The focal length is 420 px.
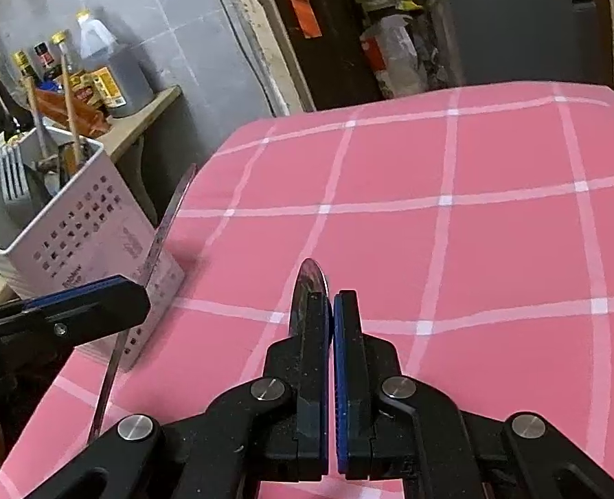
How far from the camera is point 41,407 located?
29.3 cm

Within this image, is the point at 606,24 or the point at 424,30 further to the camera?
the point at 424,30

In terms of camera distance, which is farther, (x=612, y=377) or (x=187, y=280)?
(x=187, y=280)

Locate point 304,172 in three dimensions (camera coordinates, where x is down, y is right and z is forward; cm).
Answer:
(-7.1, -0.2, 39.0)

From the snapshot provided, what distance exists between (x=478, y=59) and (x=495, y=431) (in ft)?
3.758

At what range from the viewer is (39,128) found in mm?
285

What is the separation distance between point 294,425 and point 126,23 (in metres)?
0.925

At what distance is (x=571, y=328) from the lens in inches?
7.33

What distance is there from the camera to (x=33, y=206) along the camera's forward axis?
281 mm

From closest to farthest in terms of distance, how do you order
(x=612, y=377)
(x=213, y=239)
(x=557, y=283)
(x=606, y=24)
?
(x=612, y=377) < (x=557, y=283) < (x=213, y=239) < (x=606, y=24)

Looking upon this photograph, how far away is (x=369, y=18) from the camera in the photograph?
5.460ft

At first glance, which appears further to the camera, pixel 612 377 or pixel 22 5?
pixel 22 5

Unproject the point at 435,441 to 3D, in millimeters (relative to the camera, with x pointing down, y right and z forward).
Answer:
(34, 21, 66)

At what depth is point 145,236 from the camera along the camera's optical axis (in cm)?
31.8

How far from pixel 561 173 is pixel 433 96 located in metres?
0.177

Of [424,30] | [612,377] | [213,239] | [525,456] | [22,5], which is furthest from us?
[424,30]

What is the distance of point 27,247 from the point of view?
0.223 meters

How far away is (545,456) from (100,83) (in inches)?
36.83

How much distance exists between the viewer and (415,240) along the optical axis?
28.9 centimetres

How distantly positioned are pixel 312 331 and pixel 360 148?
0.301 meters

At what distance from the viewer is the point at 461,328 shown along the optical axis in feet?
0.740

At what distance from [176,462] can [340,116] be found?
0.405 metres

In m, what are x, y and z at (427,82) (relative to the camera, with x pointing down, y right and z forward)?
(-0.677, 0.497, 1.601)
